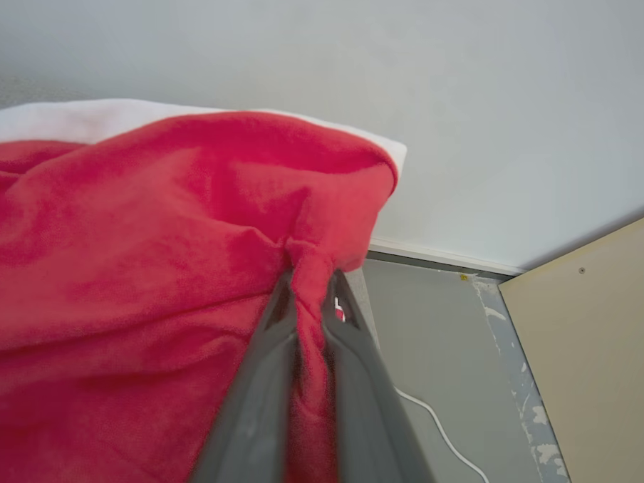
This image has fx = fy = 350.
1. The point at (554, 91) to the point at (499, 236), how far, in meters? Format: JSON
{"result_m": 0.315}
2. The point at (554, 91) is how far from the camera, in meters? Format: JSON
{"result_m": 0.431}
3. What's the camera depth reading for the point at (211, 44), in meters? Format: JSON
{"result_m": 0.341}
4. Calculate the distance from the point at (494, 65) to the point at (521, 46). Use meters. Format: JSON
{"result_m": 0.031}
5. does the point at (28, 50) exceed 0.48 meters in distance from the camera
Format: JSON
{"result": false}
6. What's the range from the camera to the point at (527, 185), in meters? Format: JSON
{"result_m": 0.568}
